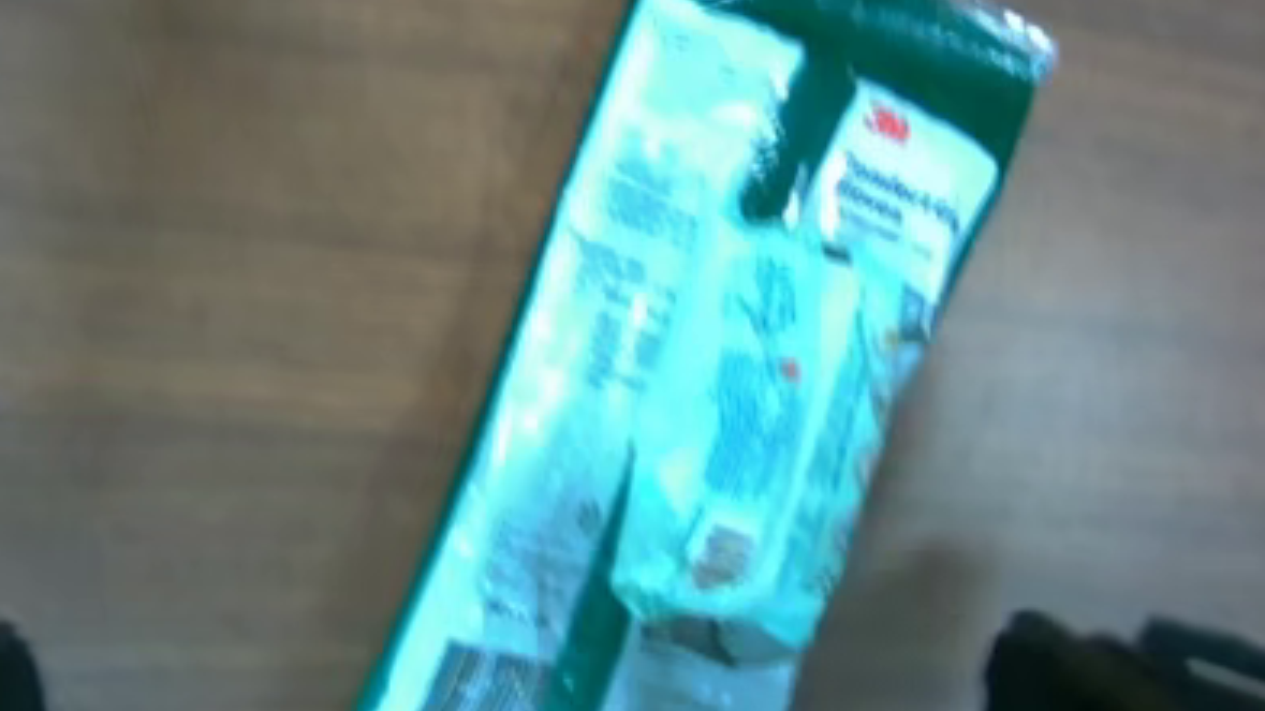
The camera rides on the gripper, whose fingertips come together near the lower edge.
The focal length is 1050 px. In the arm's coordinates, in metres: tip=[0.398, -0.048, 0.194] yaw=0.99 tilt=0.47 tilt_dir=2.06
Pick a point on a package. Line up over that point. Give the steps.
Package: pixel (806, 123)
Where the gripper would land: (357, 392)
Error right in the picture ≈ 0.129 m
Error up in the picture ≈ 0.080 m
Picture right, in the arm's axes = (cos(yaw), sin(yaw)) = (cos(0.99), sin(0.99)) = (0.549, 0.836)
Picture up, in the arm's axes = (-sin(yaw), cos(yaw)) = (-0.836, 0.549)
Move = error right × picture right + error up × picture up = 0.129 × (0.549, 0.836) + 0.080 × (-0.836, 0.549) = (0.004, 0.152) m
Goal = tip + move = (0.398, -0.048) + (0.004, 0.152) = (0.402, 0.104) m
Length of the move = √(0.004² + 0.152²) = 0.152 m
Lined up before the move (within 0.02 m)? 0.152 ≥ 0.02, so no
